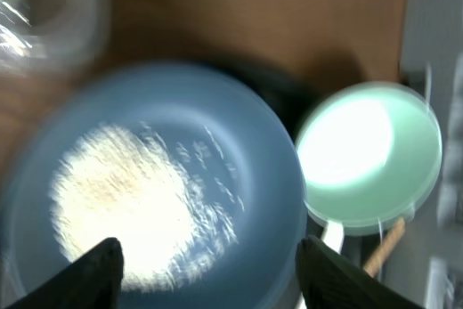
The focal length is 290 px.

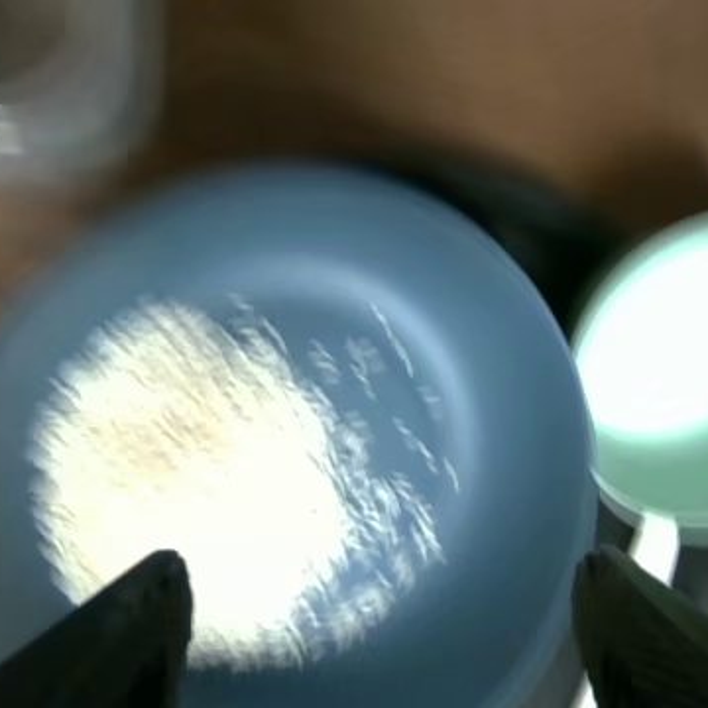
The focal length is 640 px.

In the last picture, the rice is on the left.
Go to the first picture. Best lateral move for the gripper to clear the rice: right.
